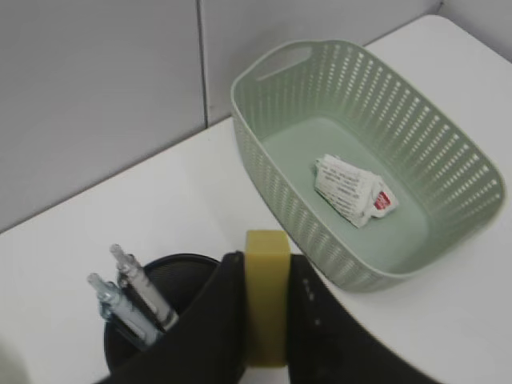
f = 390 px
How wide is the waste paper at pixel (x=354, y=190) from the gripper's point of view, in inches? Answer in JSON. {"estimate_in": 1.8}
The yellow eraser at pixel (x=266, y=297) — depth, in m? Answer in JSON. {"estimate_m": 0.105}
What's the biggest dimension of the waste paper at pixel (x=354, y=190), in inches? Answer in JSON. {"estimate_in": 3.1}
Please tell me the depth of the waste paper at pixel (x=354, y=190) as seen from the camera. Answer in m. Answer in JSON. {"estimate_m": 0.355}
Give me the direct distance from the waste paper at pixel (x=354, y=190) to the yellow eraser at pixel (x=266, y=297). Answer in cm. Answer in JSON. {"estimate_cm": 26.5}
